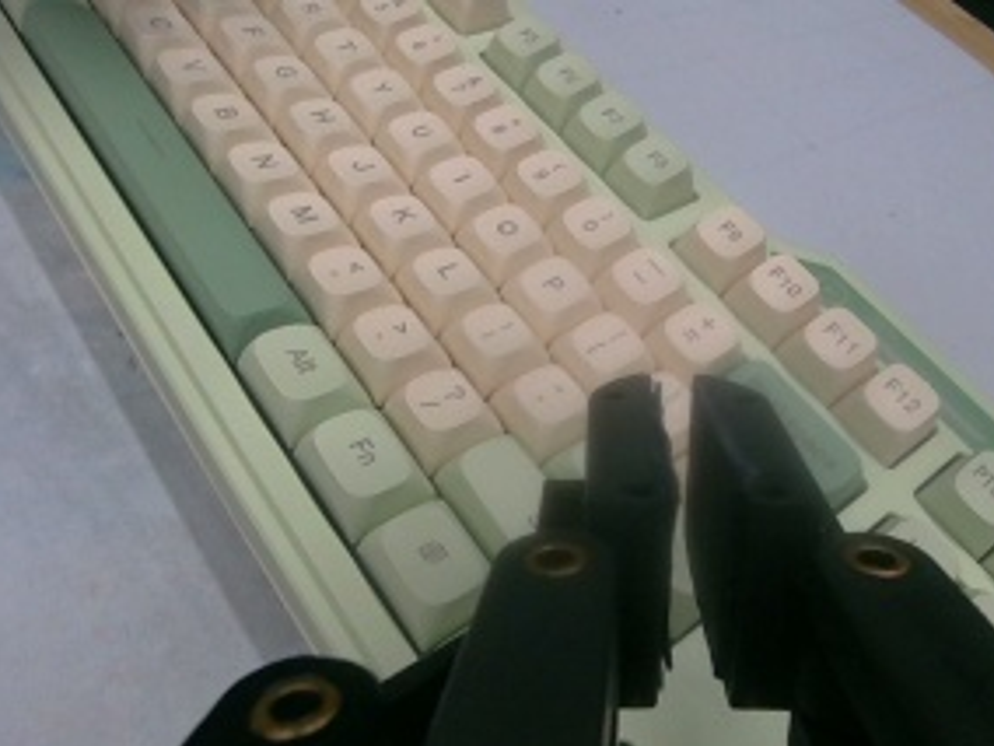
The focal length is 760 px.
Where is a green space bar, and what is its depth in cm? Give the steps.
Pixel: (239, 292)
Edges: (122, 193), (188, 147)
Size in pixels = √((188 - 122)² + (193 - 147)²) = 80 px
Real size ≈ 1.7 cm
Depth = focal length × real size / size in pixels = 760 × 1.7 / 80 = 16.1 cm
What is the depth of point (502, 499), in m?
0.139
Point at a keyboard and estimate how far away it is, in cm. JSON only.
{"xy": [404, 236], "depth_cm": 16.9}
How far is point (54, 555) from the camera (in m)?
0.142
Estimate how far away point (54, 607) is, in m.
0.137
